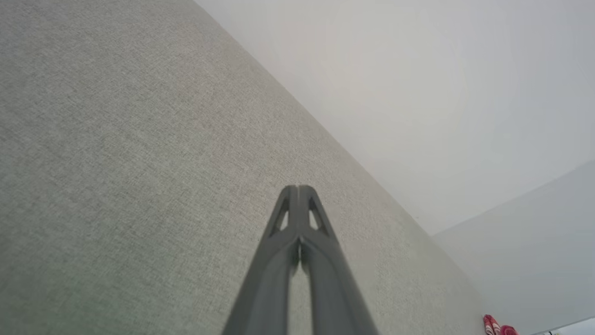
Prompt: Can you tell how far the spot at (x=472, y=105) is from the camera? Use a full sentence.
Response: The spot at (x=472, y=105) sits 596 mm from the camera.

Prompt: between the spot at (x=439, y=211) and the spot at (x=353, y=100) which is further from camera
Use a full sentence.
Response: Out of the spot at (x=439, y=211) and the spot at (x=353, y=100), the one further from the camera is the spot at (x=439, y=211).

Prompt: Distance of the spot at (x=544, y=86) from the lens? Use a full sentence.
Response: Seen from the camera, the spot at (x=544, y=86) lies at a depth of 546 mm.

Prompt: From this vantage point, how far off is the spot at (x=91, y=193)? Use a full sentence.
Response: The picture puts the spot at (x=91, y=193) at a depth of 163 mm.

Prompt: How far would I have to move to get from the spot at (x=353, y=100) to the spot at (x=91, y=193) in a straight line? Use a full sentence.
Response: The distance separating the spot at (x=353, y=100) and the spot at (x=91, y=193) is roughly 552 mm.

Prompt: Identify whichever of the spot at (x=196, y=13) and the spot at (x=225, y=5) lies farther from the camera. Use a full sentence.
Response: Checking the spot at (x=196, y=13) against the spot at (x=225, y=5), the farther from the camera turns out to be the spot at (x=225, y=5).

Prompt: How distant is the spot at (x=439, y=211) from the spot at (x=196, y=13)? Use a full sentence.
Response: From the spot at (x=196, y=13) to the spot at (x=439, y=211) it is 775 mm.

